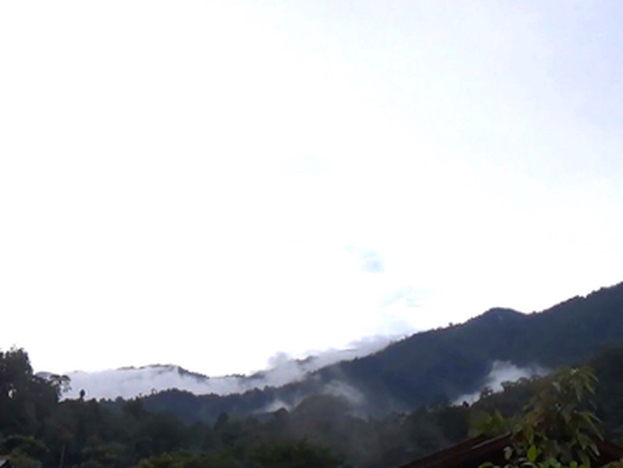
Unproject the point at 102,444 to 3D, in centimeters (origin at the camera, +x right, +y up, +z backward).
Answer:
(-1280, -1285, -5153)

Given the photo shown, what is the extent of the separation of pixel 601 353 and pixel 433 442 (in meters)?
11.0

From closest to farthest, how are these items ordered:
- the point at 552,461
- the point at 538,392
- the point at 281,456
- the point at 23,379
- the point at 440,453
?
1. the point at 552,461
2. the point at 538,392
3. the point at 440,453
4. the point at 281,456
5. the point at 23,379

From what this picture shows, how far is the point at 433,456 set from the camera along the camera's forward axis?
9.82m

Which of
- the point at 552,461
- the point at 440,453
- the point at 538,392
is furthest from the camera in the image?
the point at 440,453

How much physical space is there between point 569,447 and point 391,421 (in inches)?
2439

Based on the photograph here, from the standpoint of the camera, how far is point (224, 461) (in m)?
46.3

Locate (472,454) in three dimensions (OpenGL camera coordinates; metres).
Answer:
(1.82, -2.51, -9.77)

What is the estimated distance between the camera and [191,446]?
6032cm

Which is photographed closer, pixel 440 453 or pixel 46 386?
pixel 440 453

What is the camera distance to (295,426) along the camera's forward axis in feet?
235

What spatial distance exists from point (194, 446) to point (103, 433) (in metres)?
7.30

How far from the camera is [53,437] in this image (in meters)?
50.2

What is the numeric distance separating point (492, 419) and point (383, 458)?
150ft

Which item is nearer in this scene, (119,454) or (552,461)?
(552,461)

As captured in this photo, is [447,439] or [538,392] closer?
[538,392]

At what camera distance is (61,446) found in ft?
162

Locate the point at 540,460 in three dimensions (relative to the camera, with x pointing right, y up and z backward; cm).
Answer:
(137, -136, -517)

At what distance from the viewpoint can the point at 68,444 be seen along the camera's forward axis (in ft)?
167

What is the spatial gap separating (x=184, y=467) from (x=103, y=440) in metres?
23.8

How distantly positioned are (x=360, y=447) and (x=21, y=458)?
30.6 meters

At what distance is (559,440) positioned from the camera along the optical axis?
5180 millimetres

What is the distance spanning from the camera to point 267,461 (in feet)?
148
